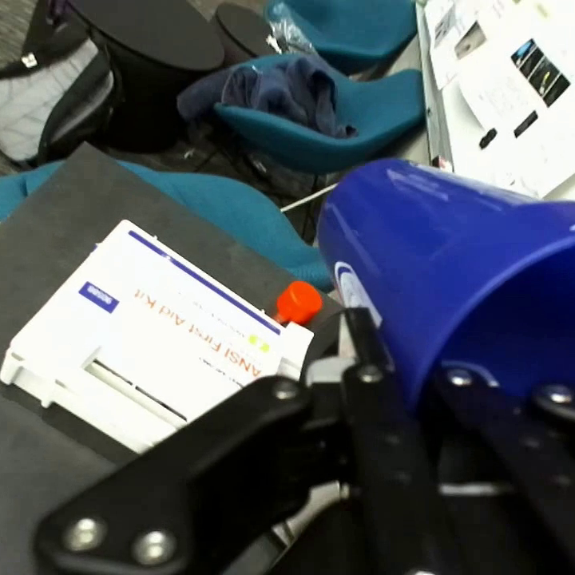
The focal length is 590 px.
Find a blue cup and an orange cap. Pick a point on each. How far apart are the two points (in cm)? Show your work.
Blue cup: pixel (553, 292), depth ≈ 19.9 cm
Orange cap: pixel (298, 304), depth ≈ 77.8 cm
Offset across the image ≈ 6.9 cm
Depth offset = 77.8 − 19.9 = 57.9 cm
Total distance = √(offset across the image² + depth offset²) = √(6.9² + 57.9²) = 58.3 cm
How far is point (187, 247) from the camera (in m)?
0.785
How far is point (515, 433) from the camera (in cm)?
10.0
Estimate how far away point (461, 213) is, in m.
0.159
